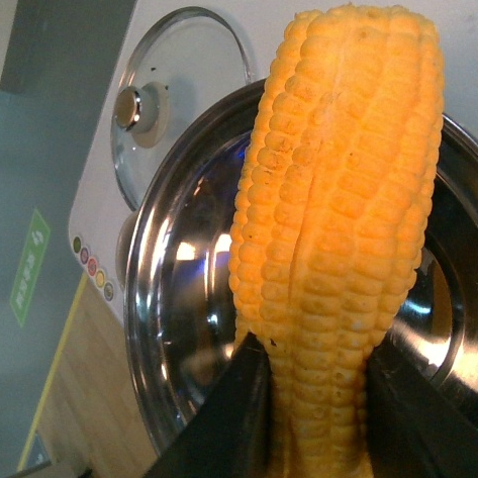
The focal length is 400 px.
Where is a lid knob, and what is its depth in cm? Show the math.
Location: (134, 108)
Endpoints: (114, 109), (158, 109)
Size in pixels = 158 - 114 = 44 px
True size ≈ 4.8 cm
Depth = focal length * true size / size in pixels = 400 * 4.8 / 44 = 43.6 cm
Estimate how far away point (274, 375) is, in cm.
8.4
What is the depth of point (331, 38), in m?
0.084
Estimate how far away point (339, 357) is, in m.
0.082
